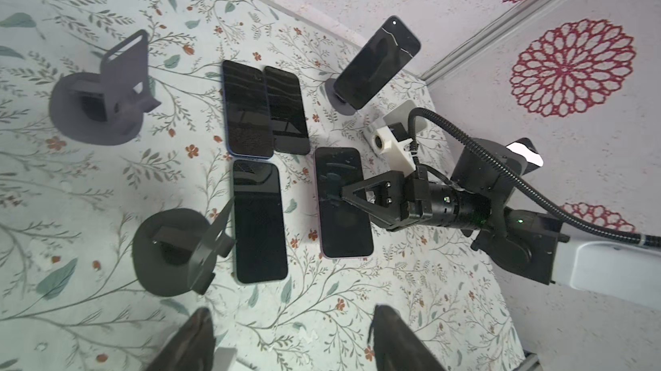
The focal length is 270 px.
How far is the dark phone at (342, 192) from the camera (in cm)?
36.7
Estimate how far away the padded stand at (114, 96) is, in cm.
26.2
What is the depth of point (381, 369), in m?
0.083
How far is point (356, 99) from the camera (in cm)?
50.1
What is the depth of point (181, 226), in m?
0.296
